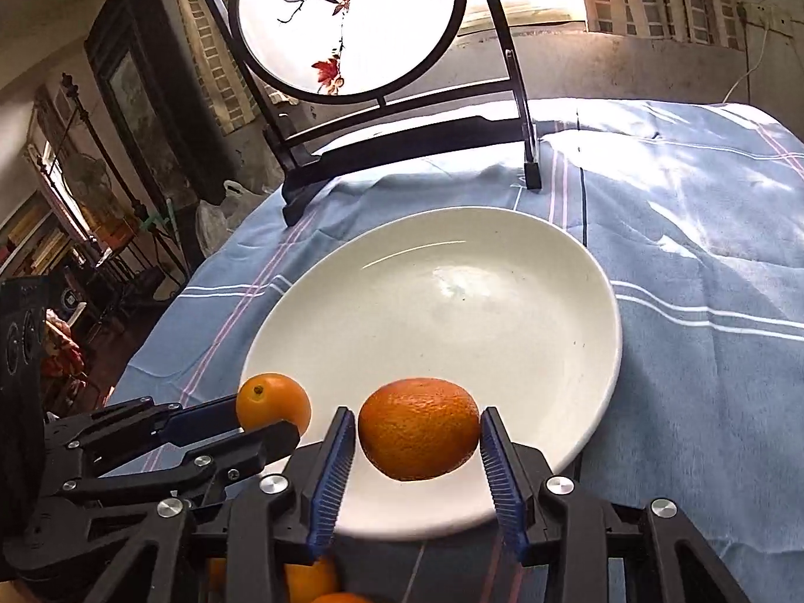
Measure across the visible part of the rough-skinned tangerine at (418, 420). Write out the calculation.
Actual size ~ 3.5 cm
Edge pixels: (416, 377), (421, 481)
Apparent size = sqrt((421 - 416)**2 + (481 - 377)**2) = 104 px
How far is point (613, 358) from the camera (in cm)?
15.9
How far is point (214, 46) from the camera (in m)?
0.785
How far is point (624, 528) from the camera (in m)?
0.062
